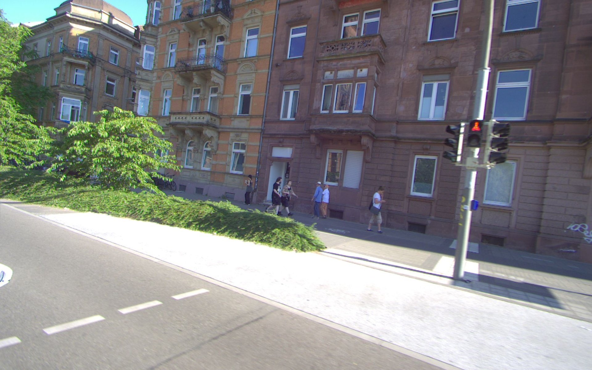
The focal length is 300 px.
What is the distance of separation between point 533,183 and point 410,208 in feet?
15.7

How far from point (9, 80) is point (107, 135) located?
3555 cm

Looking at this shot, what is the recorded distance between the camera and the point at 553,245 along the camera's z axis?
1146cm

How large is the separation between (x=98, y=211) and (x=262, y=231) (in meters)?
5.44

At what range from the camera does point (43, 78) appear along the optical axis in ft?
117

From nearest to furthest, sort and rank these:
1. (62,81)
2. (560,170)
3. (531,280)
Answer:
(531,280) → (560,170) → (62,81)

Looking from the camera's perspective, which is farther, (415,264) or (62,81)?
(62,81)

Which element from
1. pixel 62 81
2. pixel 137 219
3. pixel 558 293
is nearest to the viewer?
pixel 558 293

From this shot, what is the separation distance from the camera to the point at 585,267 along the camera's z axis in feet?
33.1

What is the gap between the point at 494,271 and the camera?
7.78 metres

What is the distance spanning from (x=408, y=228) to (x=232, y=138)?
12237mm

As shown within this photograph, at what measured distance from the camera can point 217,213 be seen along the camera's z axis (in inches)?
340

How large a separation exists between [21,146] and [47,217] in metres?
9.77

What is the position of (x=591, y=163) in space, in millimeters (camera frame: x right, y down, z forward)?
(10542, -1010, 10901)

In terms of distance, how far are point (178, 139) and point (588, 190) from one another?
75.9ft

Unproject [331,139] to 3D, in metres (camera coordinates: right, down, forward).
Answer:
(1.85, -2.76, 16.26)

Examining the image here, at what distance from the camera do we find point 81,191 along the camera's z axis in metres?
10.00

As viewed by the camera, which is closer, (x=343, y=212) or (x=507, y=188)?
(x=507, y=188)

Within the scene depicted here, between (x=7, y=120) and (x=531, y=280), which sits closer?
(x=531, y=280)

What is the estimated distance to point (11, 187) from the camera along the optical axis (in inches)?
414

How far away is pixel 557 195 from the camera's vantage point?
37.8 ft

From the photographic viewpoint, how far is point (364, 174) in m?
15.4

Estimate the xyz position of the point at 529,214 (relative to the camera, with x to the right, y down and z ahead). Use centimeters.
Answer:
(926, 83, 1213)
